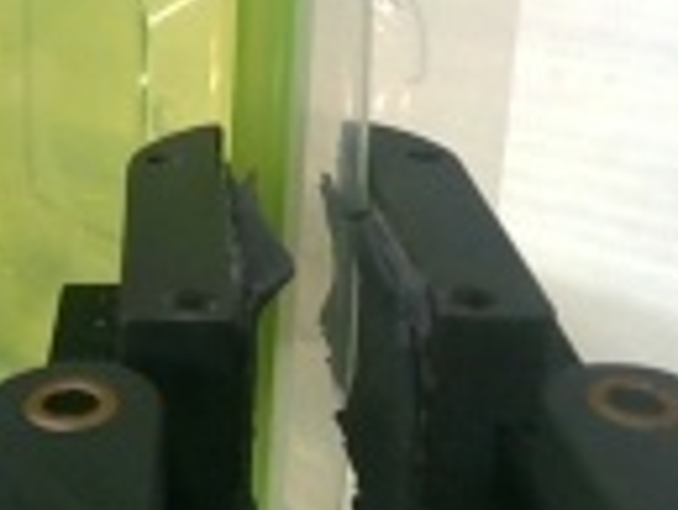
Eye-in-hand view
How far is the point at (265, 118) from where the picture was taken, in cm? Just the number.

10.1

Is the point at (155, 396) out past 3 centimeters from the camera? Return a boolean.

True

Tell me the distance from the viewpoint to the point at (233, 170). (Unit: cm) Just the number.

10.5

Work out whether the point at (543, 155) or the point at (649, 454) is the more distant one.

point at (543, 155)

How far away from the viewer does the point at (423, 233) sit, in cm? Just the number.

8.9

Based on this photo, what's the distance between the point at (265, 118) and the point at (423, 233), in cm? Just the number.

2.1

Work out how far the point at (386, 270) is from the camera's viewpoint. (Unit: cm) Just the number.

8.6

